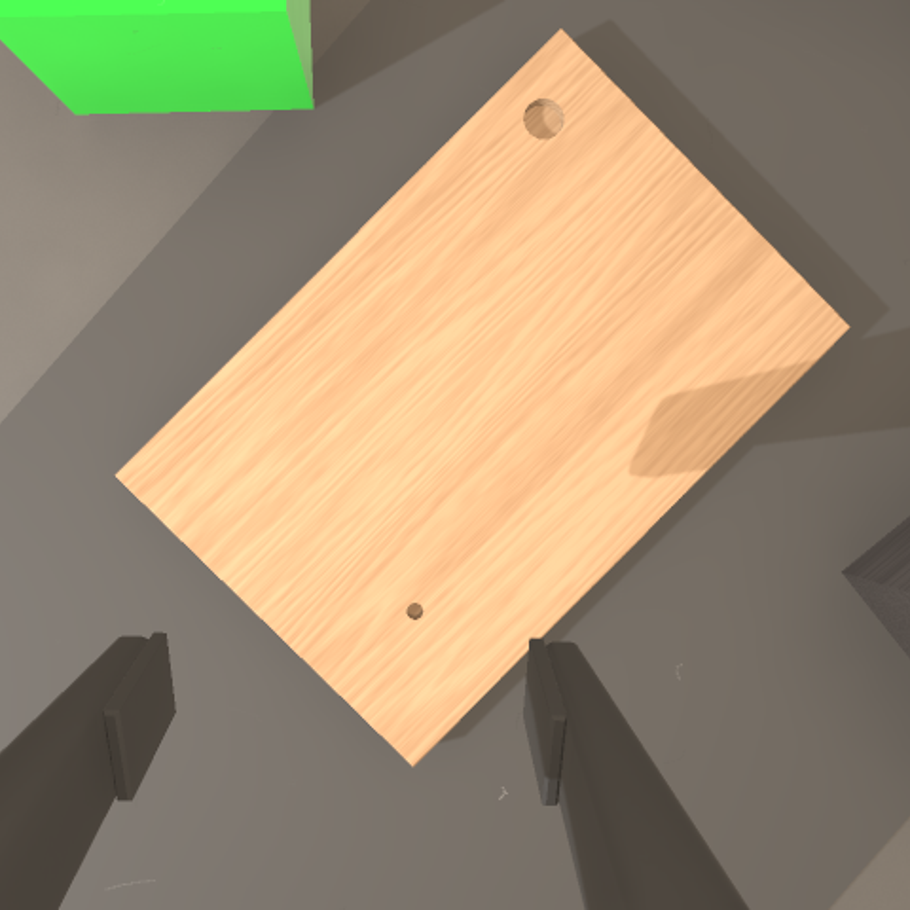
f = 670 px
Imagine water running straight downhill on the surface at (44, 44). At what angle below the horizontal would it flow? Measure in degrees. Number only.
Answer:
90
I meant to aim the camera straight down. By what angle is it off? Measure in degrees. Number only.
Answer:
4
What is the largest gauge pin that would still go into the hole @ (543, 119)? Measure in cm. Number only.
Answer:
1
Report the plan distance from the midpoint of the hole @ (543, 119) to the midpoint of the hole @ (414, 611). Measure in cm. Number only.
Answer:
13
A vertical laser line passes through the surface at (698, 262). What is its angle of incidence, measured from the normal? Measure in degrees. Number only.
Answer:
0
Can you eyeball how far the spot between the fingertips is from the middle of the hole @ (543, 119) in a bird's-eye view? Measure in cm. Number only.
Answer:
13
